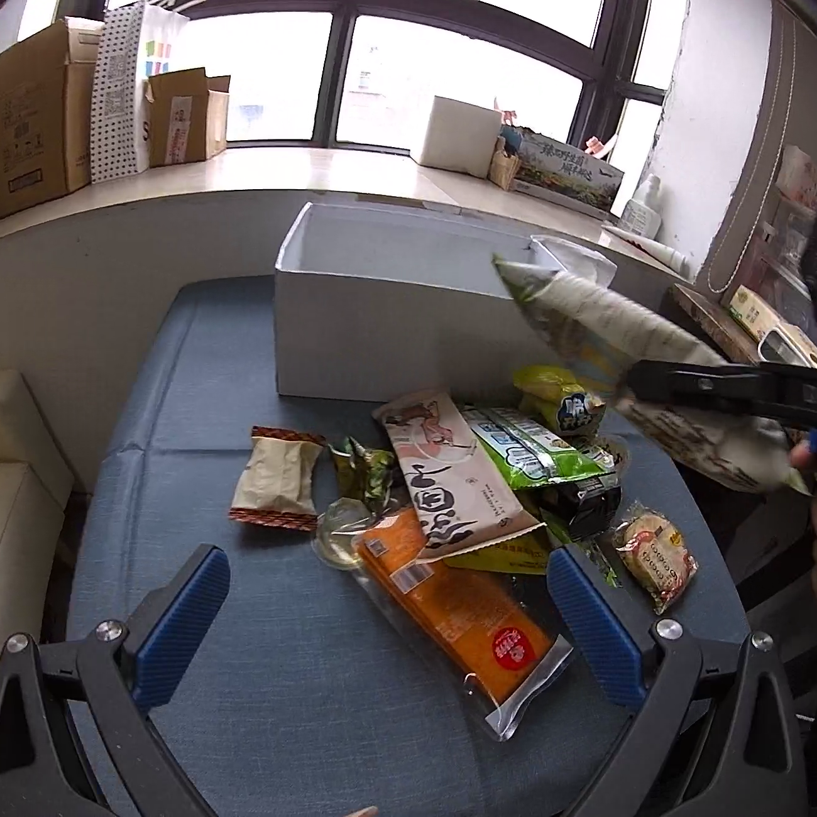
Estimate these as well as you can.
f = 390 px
| farther item, the yellow bag vs the green packet near column 531, row 447 | The yellow bag |
| the open white box near column 393, row 334–the yellow bag near column 562, row 396 distance | 15 cm |
| distance the small brown-edged wrapper near column 276, row 478 to the orange packet near column 455, row 610 | 14 cm |
| the round biscuit pack vs the printed carton nearer | The round biscuit pack |
